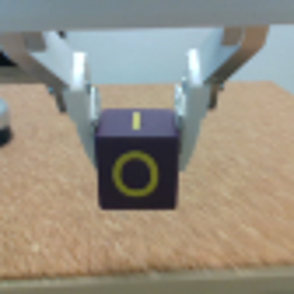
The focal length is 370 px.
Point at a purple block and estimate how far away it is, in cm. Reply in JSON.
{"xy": [138, 162], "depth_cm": 17.7}
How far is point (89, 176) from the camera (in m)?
0.32
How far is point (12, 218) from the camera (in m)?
0.26
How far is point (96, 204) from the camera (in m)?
0.28
